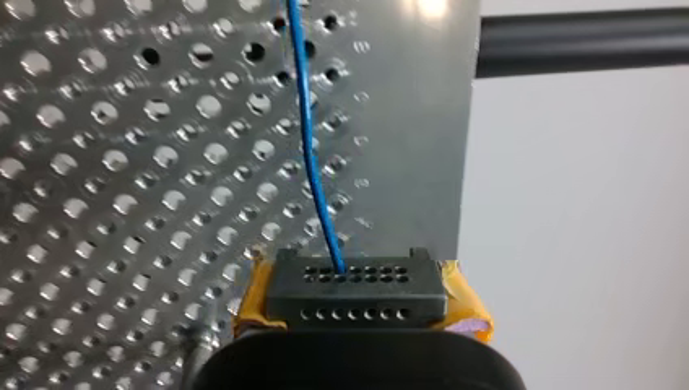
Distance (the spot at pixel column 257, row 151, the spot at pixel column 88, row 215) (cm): 8
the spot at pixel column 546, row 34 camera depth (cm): 24
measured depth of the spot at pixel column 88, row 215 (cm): 21
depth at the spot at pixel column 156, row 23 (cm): 18
